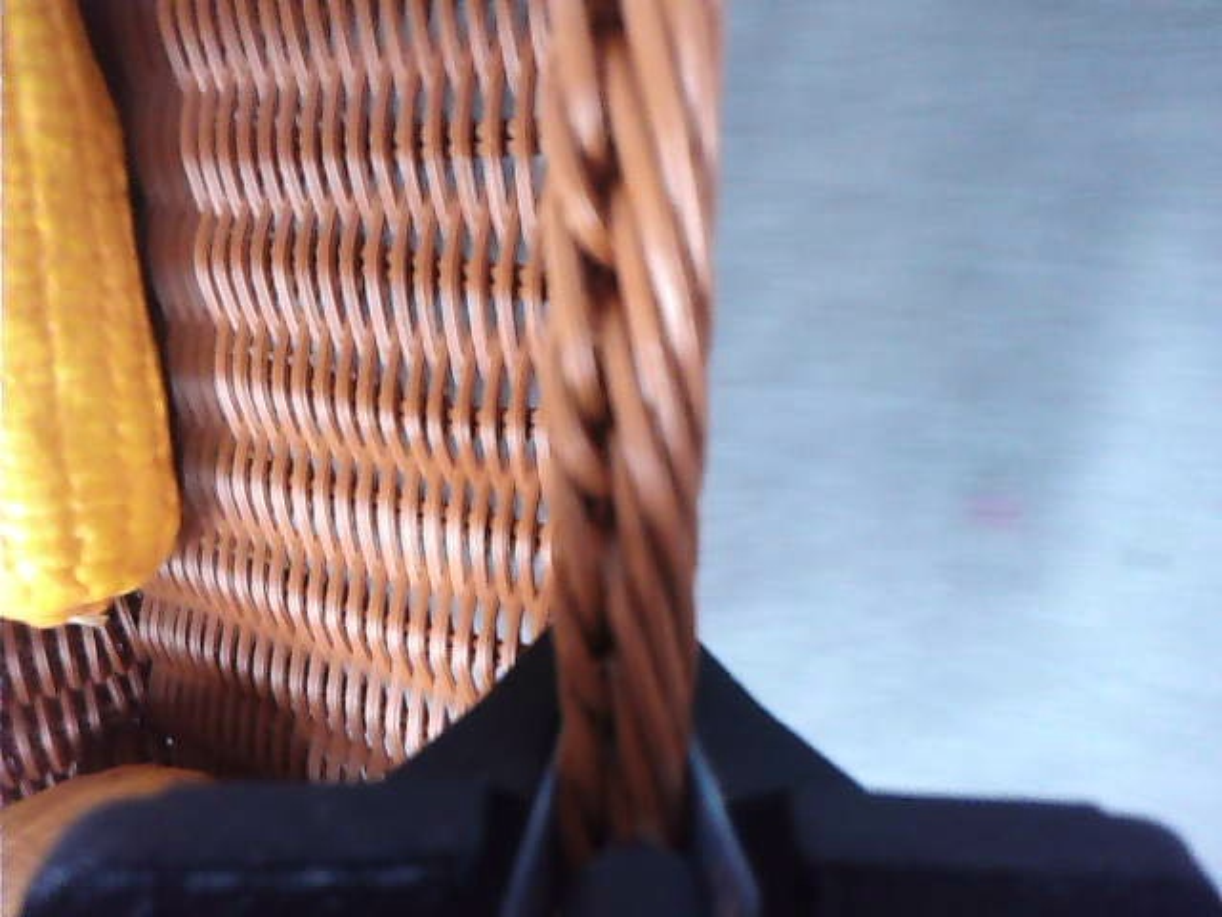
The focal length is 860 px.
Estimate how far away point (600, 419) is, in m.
0.079
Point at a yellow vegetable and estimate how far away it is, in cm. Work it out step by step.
Pixel: (86, 469)
Endpoints: (89, 50), (89, 614)
Span in pixels = 614 - 50 = 564 px
Real span ≈ 12.6 cm
Depth = focal length · real span / span in pixels = 860 · 12.6 / 564 = 19.2 cm
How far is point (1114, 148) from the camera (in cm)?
20.0
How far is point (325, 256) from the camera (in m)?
0.180
